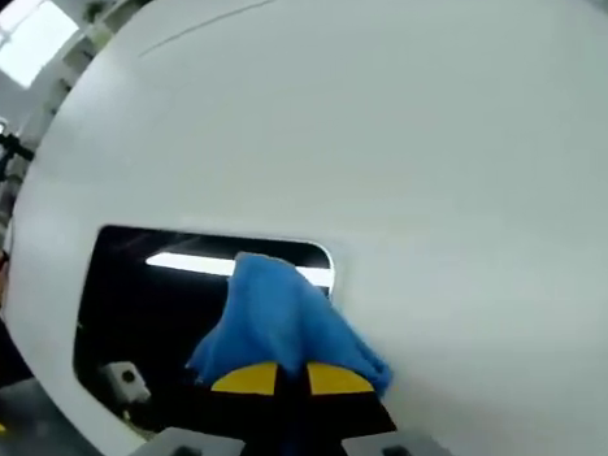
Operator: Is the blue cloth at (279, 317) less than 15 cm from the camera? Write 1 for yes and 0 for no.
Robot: 1
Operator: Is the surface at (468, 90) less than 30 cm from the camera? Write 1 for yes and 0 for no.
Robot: 1
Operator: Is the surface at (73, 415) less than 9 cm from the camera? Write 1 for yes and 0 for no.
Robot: 0
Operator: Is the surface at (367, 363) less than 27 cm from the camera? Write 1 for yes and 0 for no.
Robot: 1
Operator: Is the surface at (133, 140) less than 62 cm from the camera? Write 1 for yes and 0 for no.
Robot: 1
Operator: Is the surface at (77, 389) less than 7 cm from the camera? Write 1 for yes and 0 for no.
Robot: 0
